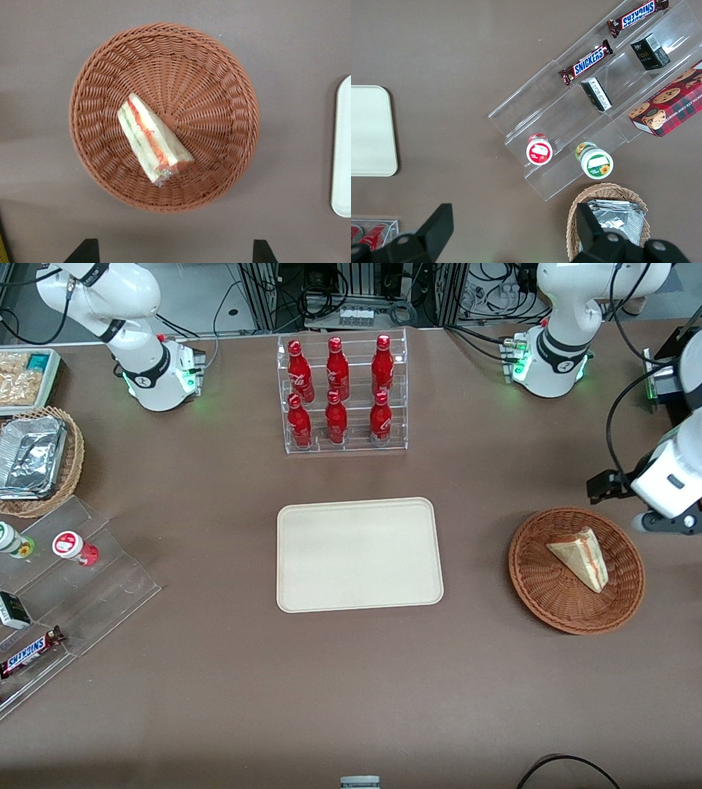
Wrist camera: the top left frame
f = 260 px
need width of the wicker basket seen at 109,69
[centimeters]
28.8 cm
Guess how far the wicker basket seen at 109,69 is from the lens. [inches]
15.8 in
